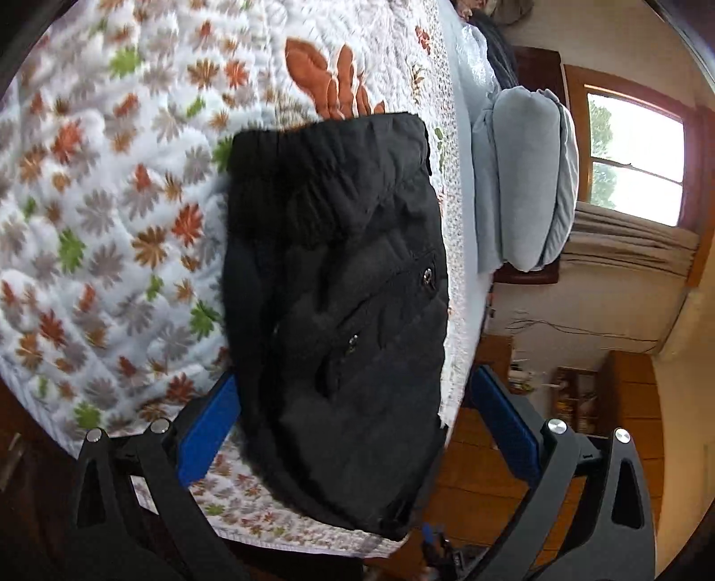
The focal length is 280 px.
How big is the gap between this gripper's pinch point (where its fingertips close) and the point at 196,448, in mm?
84

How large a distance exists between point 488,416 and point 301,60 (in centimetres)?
20.5

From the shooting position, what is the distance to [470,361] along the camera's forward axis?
105.8 centimetres

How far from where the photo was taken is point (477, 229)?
0.942 metres

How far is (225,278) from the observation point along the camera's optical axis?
11.2 cm

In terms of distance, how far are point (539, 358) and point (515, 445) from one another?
3032 mm

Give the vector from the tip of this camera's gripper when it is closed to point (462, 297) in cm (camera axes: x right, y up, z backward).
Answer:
(29.2, 2.3, -60.5)

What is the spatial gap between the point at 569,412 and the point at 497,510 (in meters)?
1.414

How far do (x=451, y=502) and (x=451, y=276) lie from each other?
5.783 ft

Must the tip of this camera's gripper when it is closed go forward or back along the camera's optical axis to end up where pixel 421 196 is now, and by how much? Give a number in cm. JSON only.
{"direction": "forward", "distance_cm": 5.6}

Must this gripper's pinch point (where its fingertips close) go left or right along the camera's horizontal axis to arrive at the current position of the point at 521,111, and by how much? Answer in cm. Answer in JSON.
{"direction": "right", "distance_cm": 50.5}

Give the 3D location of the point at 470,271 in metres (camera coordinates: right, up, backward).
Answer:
(0.364, 0.071, -0.845)

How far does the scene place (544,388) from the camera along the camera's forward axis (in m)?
2.353

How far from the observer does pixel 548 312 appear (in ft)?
6.857

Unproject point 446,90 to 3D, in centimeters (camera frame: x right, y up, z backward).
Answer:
(16.2, 37.7, -38.7)

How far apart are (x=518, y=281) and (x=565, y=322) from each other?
0.783 m

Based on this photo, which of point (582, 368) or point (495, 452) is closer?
point (495, 452)

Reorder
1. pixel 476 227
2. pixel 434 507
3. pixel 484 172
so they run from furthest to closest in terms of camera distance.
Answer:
1. pixel 434 507
2. pixel 476 227
3. pixel 484 172

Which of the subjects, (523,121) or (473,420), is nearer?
(523,121)

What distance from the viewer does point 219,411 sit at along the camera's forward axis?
8.3 cm

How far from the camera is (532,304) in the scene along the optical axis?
2.129 m

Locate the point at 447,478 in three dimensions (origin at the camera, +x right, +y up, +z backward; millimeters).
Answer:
(635, -1322, -1572)

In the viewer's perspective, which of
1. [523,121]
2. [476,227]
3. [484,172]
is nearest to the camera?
[523,121]

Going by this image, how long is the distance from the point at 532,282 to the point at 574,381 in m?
1.428

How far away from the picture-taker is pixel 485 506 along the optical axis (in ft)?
4.271

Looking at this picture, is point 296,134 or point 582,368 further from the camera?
point 582,368

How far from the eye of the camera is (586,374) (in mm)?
2180
